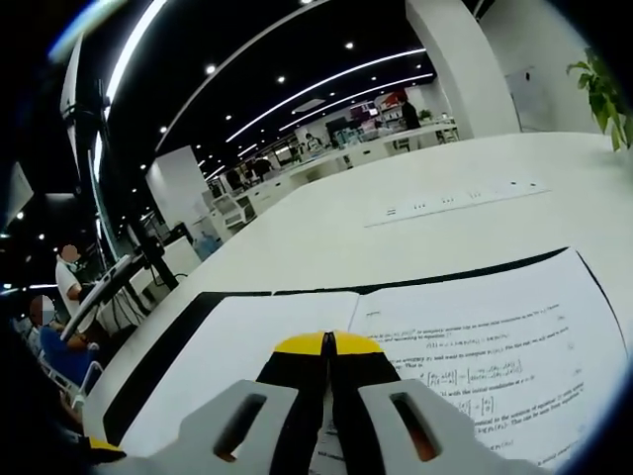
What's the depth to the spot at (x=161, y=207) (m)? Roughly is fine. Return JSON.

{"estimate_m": 3.68}

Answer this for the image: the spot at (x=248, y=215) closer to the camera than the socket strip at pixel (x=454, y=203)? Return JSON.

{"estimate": false}

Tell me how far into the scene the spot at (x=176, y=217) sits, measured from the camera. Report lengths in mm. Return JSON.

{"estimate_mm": 3636}

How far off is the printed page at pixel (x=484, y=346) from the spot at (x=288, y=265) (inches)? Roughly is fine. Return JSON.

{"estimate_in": 9}

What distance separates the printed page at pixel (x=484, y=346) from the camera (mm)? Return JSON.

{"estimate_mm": 72}

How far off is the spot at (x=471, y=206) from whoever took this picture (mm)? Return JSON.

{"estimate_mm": 208}

